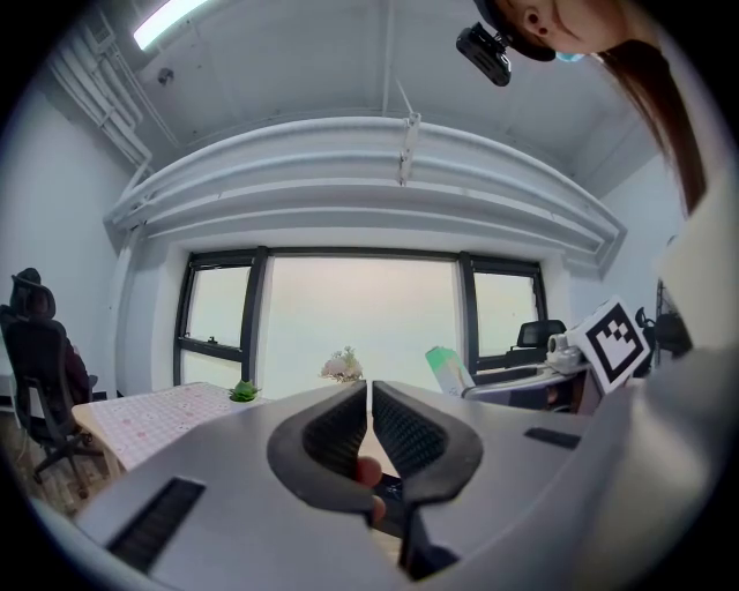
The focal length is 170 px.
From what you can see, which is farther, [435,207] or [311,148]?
[435,207]

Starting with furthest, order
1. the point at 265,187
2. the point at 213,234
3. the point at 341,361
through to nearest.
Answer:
the point at 213,234
the point at 265,187
the point at 341,361

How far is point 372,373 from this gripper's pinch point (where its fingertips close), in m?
1.223

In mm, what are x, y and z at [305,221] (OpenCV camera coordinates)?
(-426, -496, 1083)

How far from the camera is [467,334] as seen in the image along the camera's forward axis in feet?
3.938

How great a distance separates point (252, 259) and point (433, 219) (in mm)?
1477

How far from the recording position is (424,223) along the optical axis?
3.573 feet

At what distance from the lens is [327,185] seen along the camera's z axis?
3.296ft

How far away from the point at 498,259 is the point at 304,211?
1631 millimetres

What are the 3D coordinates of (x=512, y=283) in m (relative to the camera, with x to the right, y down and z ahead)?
(1.301, -0.103, 1.325)

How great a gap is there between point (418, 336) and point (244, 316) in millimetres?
1366

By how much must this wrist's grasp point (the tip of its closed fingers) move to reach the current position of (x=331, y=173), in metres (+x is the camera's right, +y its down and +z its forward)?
(-0.217, -0.742, 0.754)

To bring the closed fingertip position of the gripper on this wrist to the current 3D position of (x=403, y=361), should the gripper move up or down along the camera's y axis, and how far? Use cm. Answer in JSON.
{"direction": "down", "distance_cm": 44.4}

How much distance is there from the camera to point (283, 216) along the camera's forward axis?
109.4 centimetres

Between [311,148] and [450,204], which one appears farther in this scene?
[450,204]

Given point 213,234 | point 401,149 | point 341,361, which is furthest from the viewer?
point 213,234

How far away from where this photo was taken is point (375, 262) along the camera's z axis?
1.371 metres

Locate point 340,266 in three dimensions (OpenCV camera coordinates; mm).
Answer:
(-230, -229, 1369)

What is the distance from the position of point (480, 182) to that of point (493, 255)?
0.718 metres

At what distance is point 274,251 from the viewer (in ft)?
4.449

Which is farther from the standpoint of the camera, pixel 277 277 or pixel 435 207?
pixel 277 277

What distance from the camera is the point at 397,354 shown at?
123.8cm

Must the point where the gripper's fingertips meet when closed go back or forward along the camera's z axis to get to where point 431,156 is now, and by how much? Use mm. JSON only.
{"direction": "forward", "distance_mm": 662}

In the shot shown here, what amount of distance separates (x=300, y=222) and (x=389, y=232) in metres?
0.601

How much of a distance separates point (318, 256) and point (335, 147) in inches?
32.30

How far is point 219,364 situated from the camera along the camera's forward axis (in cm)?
119.7

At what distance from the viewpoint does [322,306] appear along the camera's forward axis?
130.8cm
